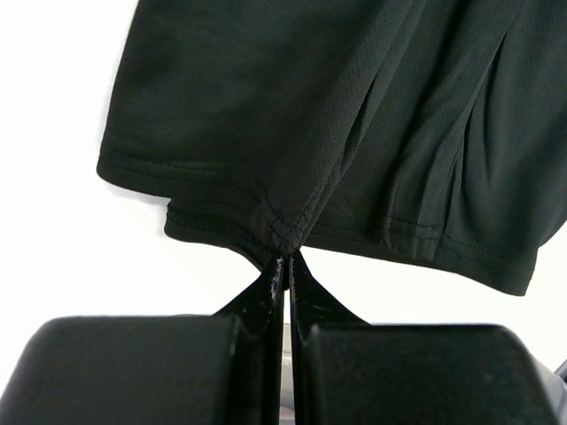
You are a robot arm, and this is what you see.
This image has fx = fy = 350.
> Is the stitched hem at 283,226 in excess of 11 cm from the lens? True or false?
true
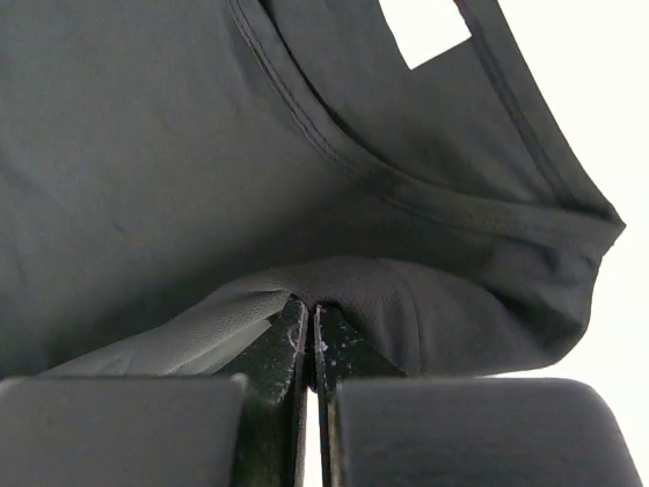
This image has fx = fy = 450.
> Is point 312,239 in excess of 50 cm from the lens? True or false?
false
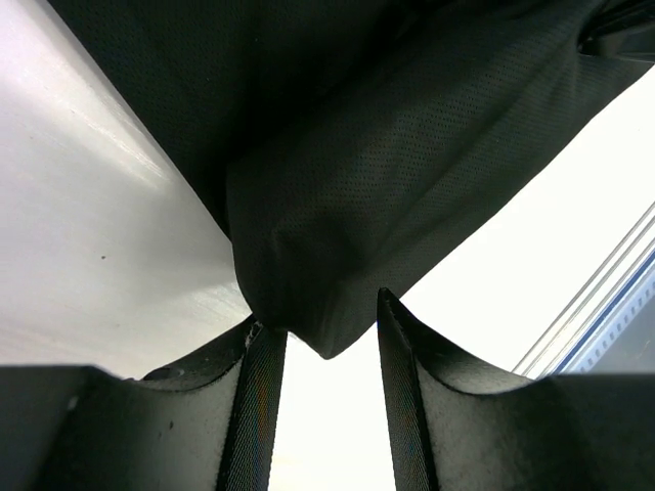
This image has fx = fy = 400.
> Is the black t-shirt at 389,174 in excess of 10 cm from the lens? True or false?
true
